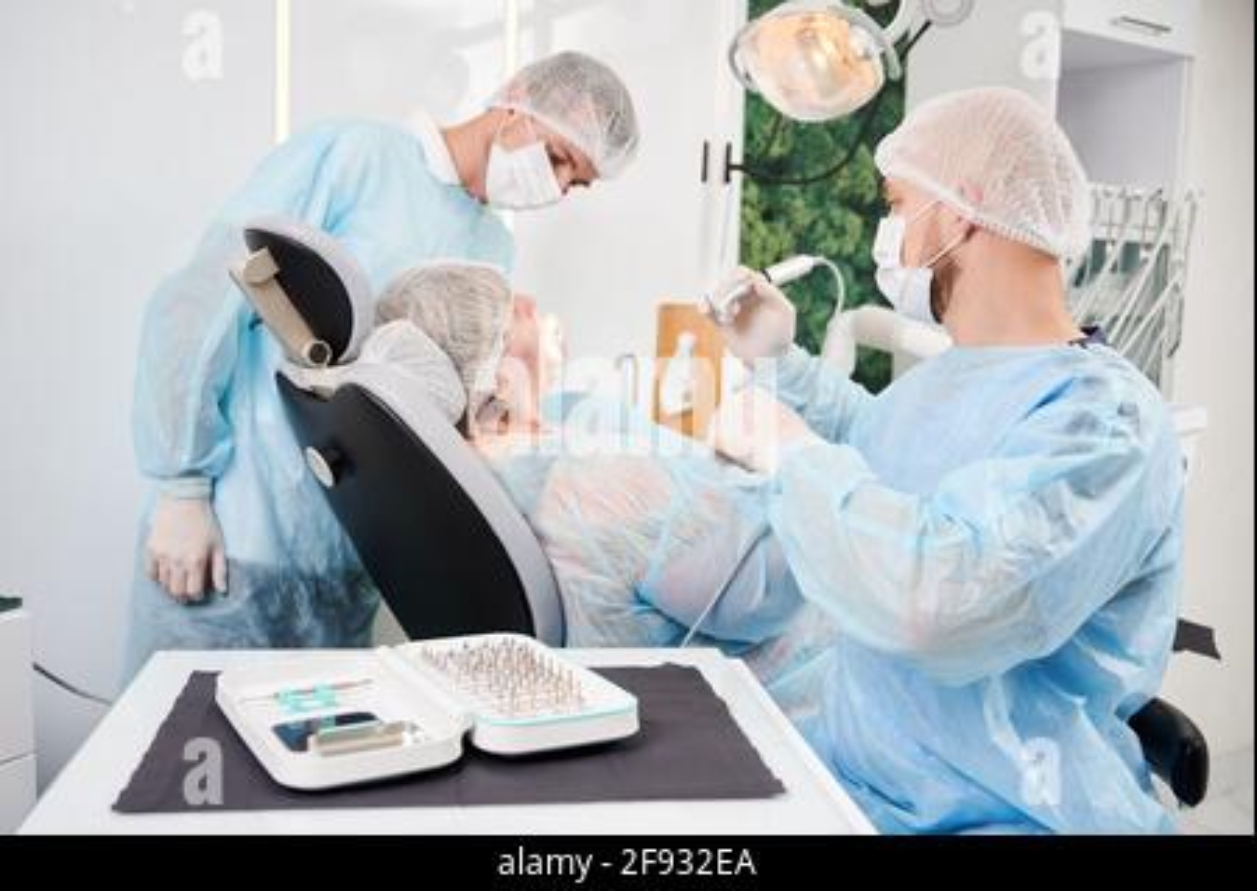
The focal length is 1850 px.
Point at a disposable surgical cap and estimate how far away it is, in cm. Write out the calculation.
Pixel: (995, 166)
Edge pixels: (906, 121), (1088, 216)
Size in pixels = √((1088 - 906)² + (216 - 121)²) = 205 px
Physical size ≈ 20.6 cm
Distance from the camera = focal length × physical size / size in pixels = 1850 × 20.6 / 205 = 185.9 cm
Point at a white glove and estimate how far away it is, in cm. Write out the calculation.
Pixel: (758, 431)
Edge pixels: (710, 428), (819, 439)
Size in pixels = √((819 - 710)² + (439 - 428)²) = 110 px
Physical size ≈ 12.3 cm
Distance from the camera = focal length × physical size / size in pixels = 1850 × 12.3 / 110 = 206.9 cm
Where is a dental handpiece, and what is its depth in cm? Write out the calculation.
Pixel: (772, 275)
Edge pixels: (713, 308), (822, 258)
Size in pixels = √((822 - 713)² + (308 - 258)²) = 120 px
Physical size ≈ 13.5 cm
Distance from the camera = focal length × physical size / size in pixels = 1850 × 13.5 / 120 = 208.1 cm
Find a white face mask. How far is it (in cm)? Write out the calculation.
Pixel: (906, 277)
Edge pixels: (895, 216), (917, 319)
Size in pixels = √((917 - 895)² + (319 - 216)²) = 105 px
Physical size ≈ 11.0 cm
Distance from the camera = focal length × physical size / size in pixels = 1850 × 11.0 / 105 = 193.8 cm
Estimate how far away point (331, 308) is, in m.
1.965
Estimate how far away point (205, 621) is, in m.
2.070
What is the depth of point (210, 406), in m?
2.026
